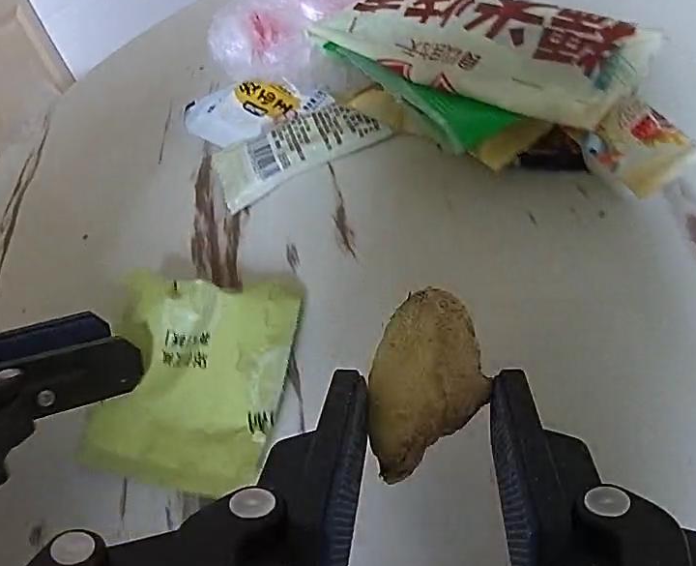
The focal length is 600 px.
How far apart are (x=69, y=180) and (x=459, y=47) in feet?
0.802

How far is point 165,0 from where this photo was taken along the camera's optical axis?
124.8cm

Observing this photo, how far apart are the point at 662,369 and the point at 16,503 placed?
0.724ft

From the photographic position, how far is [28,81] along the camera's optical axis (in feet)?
3.936

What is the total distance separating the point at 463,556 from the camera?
0.419 feet

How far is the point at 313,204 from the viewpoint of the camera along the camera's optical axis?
0.226 metres

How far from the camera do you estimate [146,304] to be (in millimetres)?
216

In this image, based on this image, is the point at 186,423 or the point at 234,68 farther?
the point at 234,68

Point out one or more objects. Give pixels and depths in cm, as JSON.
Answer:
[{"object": "brown peel scrap", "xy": [424, 377], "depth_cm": 11.9}]

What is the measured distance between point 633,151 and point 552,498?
0.121m

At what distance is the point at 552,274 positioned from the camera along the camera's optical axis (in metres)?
0.168

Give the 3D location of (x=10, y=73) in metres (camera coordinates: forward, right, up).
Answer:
(1.135, -0.782, 0.452)

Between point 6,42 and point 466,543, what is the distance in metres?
1.421

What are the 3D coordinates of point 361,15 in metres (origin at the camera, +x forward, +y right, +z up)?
(0.233, 0.003, 0.112)

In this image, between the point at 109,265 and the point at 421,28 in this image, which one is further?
the point at 109,265

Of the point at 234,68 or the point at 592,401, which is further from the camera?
the point at 234,68

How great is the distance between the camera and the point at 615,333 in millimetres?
149

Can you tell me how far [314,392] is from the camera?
172 mm
